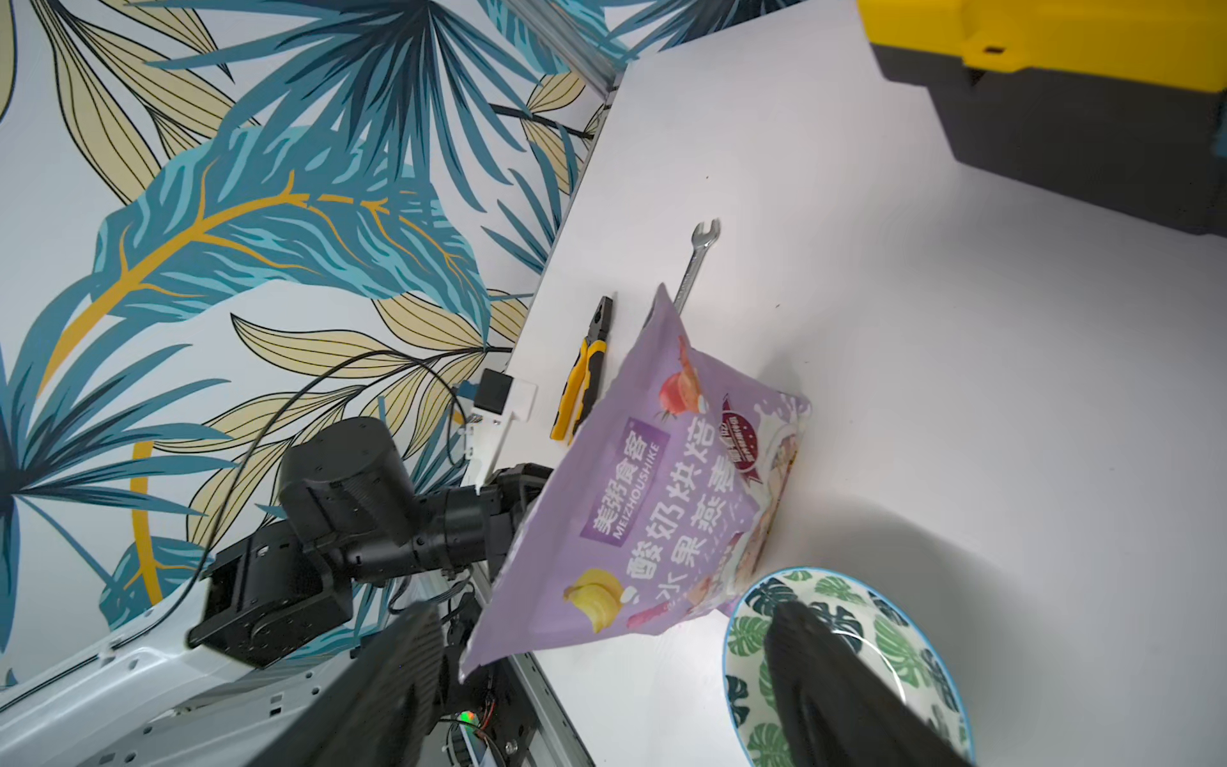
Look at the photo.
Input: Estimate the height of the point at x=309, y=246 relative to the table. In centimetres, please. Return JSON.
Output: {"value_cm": 28.2}
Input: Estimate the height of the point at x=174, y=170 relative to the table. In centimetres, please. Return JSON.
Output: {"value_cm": 41.6}
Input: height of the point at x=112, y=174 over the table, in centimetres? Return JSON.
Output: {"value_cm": 45.5}
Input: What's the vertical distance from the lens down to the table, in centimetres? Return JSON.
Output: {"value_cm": 33.5}
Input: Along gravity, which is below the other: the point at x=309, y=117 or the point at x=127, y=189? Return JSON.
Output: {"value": "point at x=309, y=117"}
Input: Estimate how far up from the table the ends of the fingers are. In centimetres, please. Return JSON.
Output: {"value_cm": 25.9}
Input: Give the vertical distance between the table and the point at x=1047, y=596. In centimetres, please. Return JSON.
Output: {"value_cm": 0.0}
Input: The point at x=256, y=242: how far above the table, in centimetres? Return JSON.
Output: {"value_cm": 33.2}
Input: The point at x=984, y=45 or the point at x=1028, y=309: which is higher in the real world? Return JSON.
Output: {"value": "point at x=984, y=45"}
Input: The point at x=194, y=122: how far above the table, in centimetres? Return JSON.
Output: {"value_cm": 41.4}
